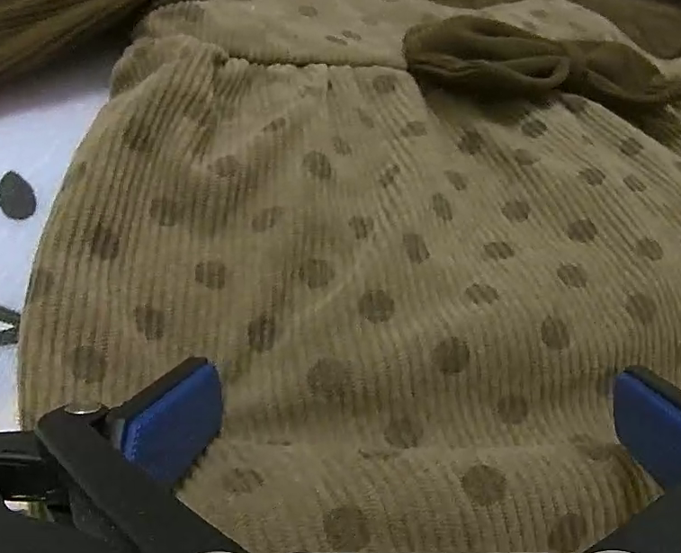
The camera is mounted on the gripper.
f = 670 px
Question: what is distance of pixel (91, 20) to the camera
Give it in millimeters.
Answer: Roughly 231mm

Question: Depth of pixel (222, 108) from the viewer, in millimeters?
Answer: Roughly 201mm

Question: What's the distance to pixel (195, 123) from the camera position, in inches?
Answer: Roughly 7.4in

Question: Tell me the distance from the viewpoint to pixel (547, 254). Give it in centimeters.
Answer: Roughly 18.7cm

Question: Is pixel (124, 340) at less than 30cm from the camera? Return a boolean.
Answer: True

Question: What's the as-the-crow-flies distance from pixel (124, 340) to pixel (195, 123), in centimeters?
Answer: Roughly 7.2cm

